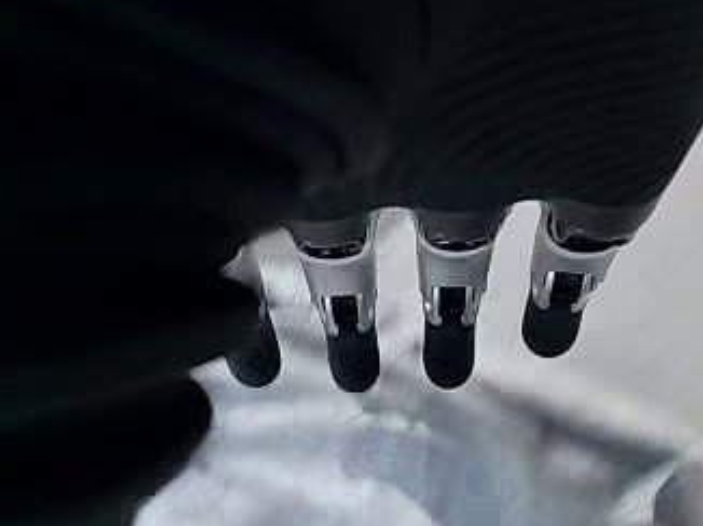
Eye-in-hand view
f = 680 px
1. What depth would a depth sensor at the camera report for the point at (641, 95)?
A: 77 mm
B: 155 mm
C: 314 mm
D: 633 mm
A
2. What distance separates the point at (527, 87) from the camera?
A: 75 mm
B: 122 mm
A
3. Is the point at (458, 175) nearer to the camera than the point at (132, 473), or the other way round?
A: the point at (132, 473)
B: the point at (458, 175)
A
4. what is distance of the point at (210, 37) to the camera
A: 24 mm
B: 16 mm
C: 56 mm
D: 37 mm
C
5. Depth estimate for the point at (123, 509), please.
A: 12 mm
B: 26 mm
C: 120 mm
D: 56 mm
D
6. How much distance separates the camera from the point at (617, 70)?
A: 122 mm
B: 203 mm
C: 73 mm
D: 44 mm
C
